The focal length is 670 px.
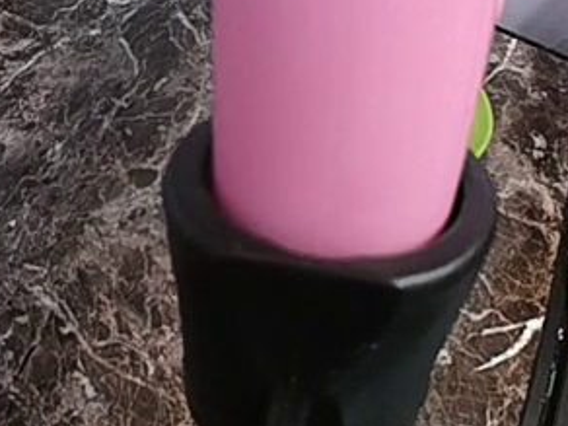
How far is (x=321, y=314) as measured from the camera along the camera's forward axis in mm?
75

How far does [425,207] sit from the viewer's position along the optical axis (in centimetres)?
7.5

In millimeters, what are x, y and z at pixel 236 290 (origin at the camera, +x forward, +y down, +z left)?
(77, 9, 5)

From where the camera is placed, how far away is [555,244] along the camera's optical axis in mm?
392

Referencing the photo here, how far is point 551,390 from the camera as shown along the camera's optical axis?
0.333 meters

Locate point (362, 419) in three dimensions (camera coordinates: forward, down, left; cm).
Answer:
(8.5, 2.7, -1.0)

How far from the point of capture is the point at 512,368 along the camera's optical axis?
0.333 meters

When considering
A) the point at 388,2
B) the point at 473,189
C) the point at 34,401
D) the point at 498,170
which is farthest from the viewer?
the point at 498,170

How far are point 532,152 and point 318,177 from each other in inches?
16.08

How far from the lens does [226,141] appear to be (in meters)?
0.075

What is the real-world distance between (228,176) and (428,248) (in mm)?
25

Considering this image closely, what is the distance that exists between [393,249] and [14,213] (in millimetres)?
313

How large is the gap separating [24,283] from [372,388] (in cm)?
27.8

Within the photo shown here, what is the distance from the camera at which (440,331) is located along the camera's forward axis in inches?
3.22

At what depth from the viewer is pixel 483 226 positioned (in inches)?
3.10

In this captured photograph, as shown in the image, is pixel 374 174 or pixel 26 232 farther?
pixel 26 232

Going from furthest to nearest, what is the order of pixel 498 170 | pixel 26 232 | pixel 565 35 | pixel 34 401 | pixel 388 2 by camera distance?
1. pixel 565 35
2. pixel 498 170
3. pixel 26 232
4. pixel 34 401
5. pixel 388 2

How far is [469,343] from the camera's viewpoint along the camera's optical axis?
34.0cm

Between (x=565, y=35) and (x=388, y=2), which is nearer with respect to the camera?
(x=388, y=2)

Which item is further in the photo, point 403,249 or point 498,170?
point 498,170

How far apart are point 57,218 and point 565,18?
481 mm

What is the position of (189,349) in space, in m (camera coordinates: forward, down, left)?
(0.090, 0.019, 0.013)

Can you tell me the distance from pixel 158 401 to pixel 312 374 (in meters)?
0.235
